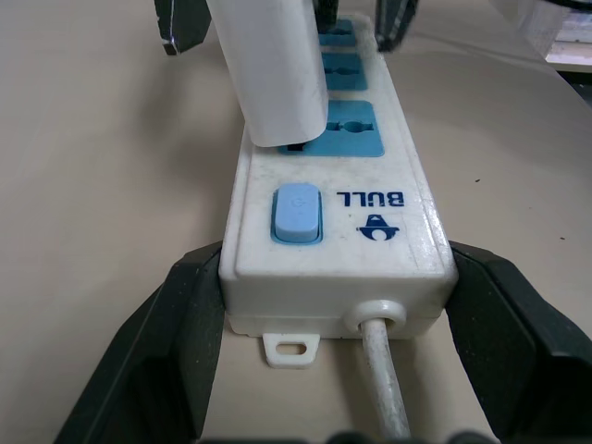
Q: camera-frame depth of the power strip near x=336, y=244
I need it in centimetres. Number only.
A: 8.9
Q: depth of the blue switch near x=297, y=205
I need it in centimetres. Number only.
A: 9.2
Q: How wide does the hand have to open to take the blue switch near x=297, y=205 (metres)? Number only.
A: 0.012
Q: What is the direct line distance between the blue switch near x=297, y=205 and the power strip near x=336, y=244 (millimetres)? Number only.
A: 14
